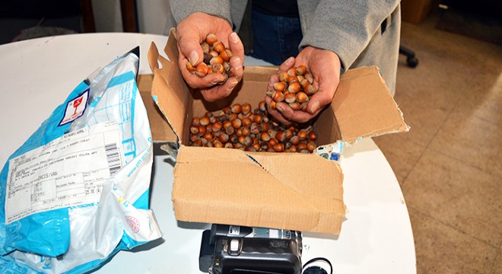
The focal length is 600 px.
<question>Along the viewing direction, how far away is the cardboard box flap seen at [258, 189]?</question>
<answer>908 millimetres</answer>
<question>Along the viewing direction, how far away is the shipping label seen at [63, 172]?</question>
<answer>937 millimetres</answer>
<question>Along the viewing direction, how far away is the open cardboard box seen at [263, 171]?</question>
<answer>934 millimetres</answer>
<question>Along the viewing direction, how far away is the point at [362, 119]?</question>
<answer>1010 millimetres</answer>
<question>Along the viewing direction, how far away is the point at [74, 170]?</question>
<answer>936 millimetres</answer>
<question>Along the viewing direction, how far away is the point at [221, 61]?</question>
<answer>1129 millimetres</answer>
